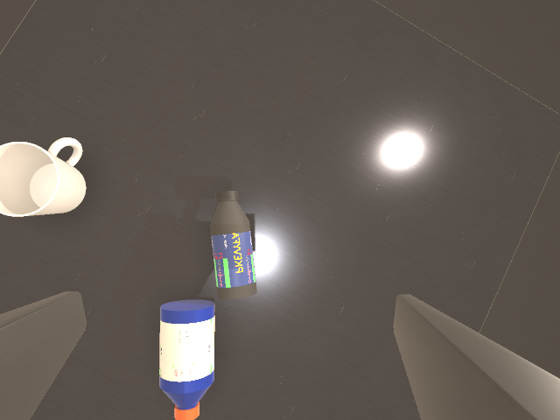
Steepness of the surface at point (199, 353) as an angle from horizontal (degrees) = 34
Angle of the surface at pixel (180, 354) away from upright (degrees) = 84
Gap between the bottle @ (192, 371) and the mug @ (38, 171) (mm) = 170
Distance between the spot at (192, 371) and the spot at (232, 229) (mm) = 173
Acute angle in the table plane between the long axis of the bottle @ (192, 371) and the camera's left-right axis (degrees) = 90
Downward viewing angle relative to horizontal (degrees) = 82
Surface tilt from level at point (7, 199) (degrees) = 85
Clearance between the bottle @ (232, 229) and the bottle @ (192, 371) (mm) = 8
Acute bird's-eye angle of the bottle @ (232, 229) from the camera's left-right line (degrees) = 83
